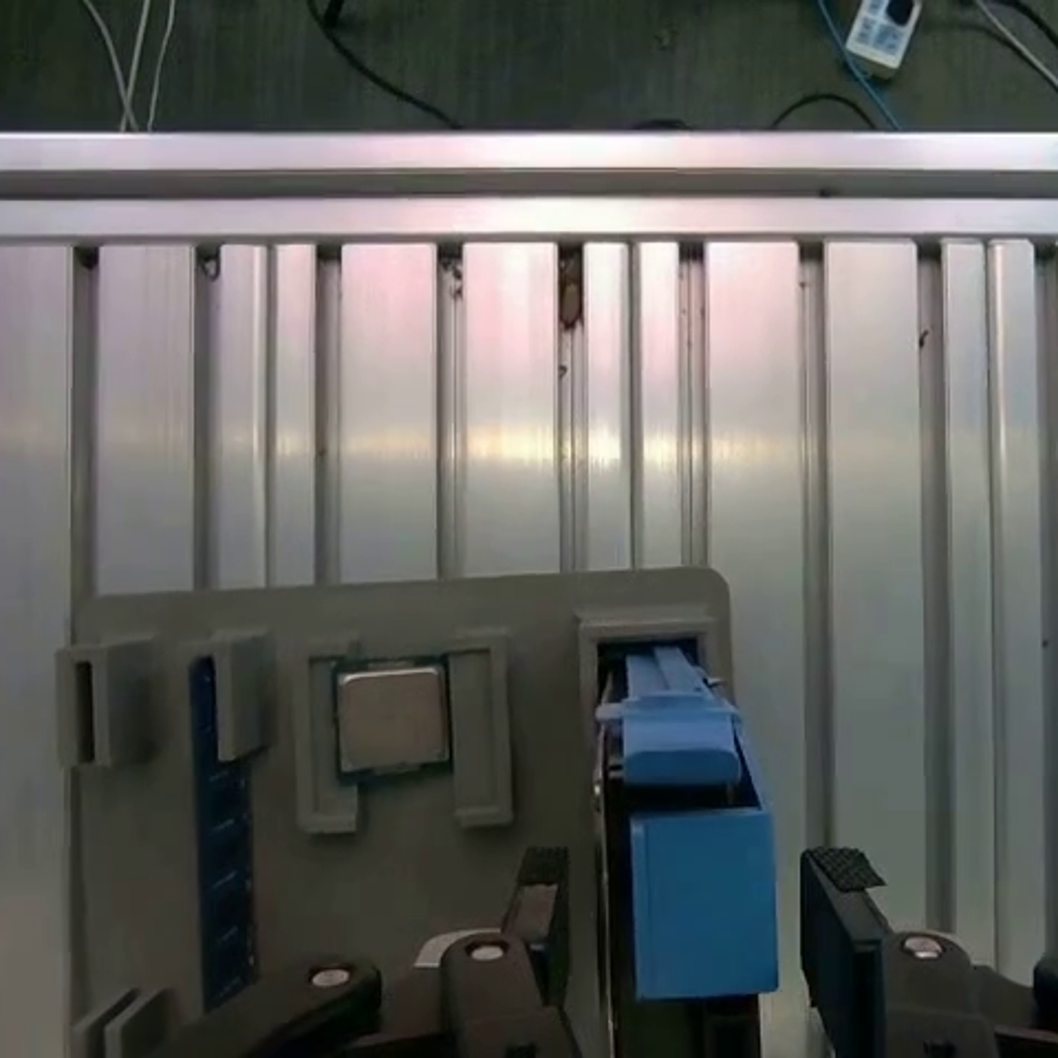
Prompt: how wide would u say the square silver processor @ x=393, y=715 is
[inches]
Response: ~1.3 in

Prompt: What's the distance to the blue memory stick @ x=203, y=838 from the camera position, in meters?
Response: ~0.249 m

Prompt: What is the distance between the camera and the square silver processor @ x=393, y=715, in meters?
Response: ~0.266 m

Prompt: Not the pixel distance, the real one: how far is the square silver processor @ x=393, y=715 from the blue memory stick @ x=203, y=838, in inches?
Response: ~2.4 in

